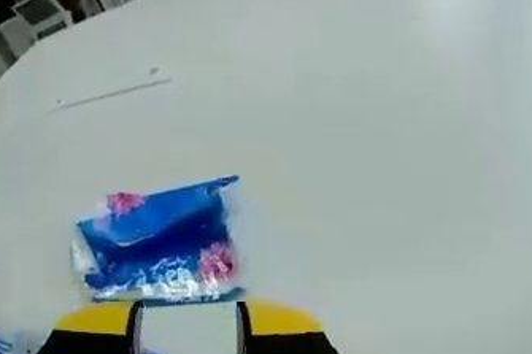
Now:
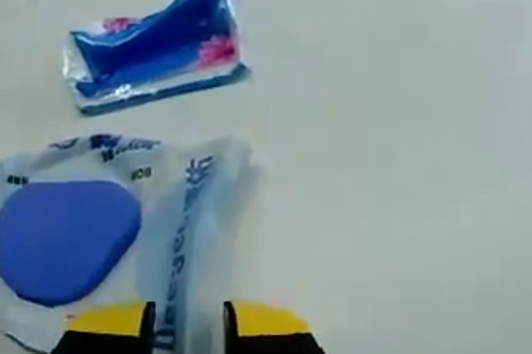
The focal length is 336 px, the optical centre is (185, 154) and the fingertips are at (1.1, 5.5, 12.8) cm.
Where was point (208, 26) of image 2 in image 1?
[210, 230]
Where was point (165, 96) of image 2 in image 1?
[172, 304]
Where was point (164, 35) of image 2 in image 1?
[168, 239]
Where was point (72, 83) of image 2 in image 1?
[81, 276]
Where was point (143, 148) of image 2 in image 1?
out of view
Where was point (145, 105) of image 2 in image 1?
[152, 309]
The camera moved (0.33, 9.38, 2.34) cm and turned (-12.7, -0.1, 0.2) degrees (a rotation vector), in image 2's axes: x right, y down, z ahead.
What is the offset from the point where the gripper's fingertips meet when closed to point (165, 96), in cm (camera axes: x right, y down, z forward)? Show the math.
Match in image 1: (172, 304)
Lens distortion: too large to triangulate
Depth by eye ≈ 22.0 cm
Right of the camera = (x − centre x) × depth / focal length = (165 − 185) × 22.0 / 336 = -1.3 cm
Down from the camera = (y − centre y) × depth / focal length = (96 − 154) × 22.0 / 336 = -3.8 cm
From the fingertips = (right, down, depth) − fingertips = (-1.3, -3.8, 22.0) − (1.1, 5.5, 12.8) = (-2.4, -9.3, 9.2) cm
Would the fingertips close on that exact spot? no
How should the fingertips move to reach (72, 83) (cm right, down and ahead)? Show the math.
Match in image 1: (81, 276)
Lens distortion: too large to triangulate
Depth by eye ≈ 24.1 cm
Right of the camera ≈ -8.6 cm
Down from the camera ≈ -5.4 cm
From the fingertips = (right, down, depth) − fingertips = (-8.6, -5.4, 24.1) − (1.1, 5.5, 12.8) = (-9.7, -10.9, 11.3) cm
Would the fingertips close on that exact spot? no
